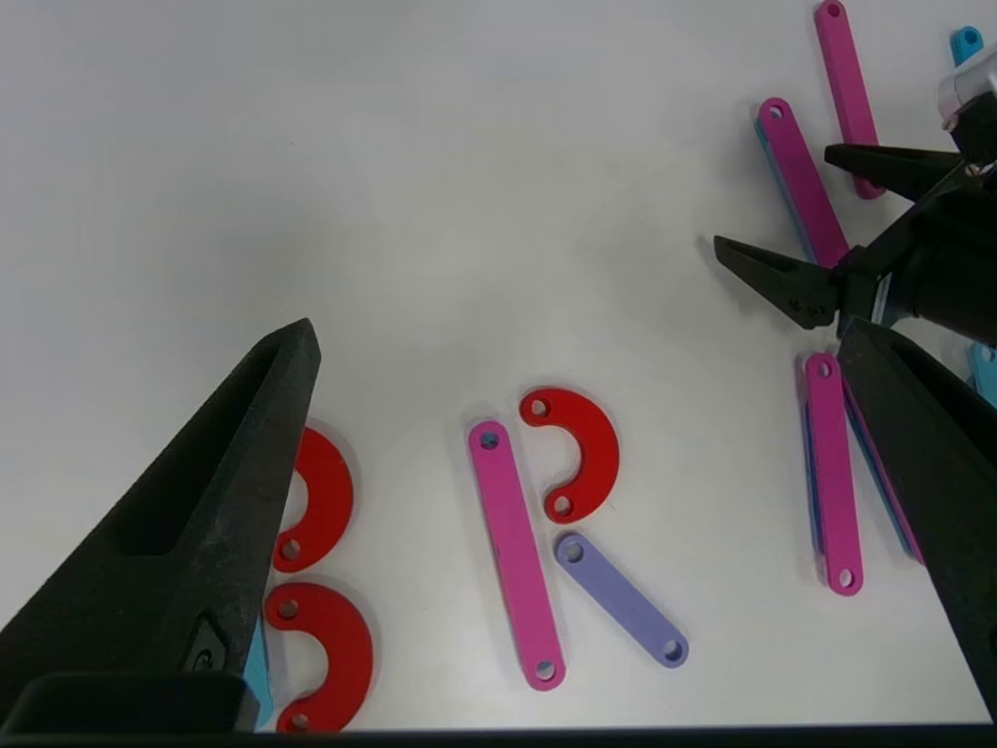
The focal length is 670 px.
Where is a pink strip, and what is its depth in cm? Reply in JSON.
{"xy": [490, 443], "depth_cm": 33.6}
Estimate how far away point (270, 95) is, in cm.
34.6
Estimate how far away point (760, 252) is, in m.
0.341
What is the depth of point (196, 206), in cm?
33.1
